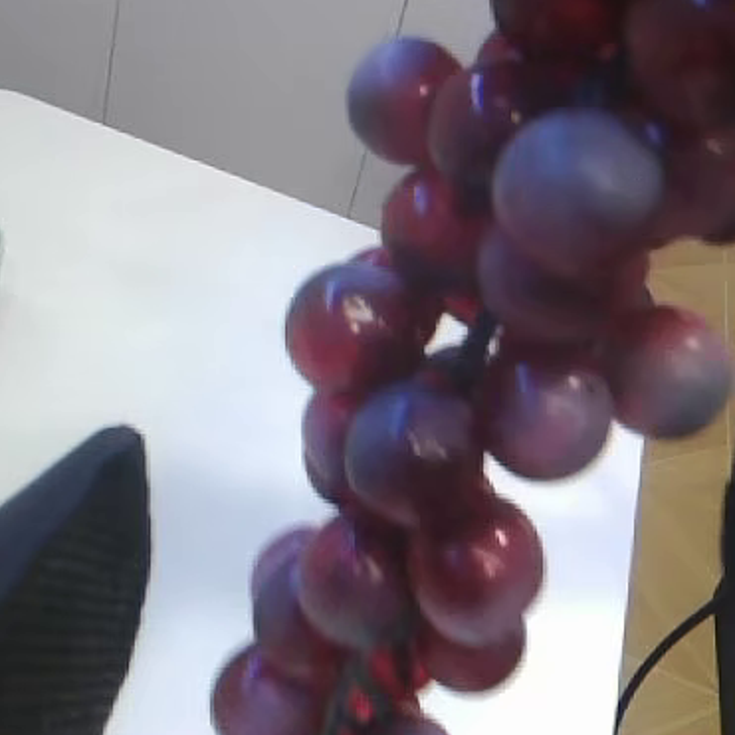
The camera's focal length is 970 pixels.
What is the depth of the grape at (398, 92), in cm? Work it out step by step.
Physical span ≈ 1.6 cm
Opposite edges: (378, 152), (416, 40)
Span in pixels = √((416 - 378)² + (152 - 40)²) = 118 px
Depth = focal length × physical span / span in pixels = 970 × 1.6 / 118 = 13.2 cm
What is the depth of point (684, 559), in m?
1.635
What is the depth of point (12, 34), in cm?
153.4
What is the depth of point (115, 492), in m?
0.107
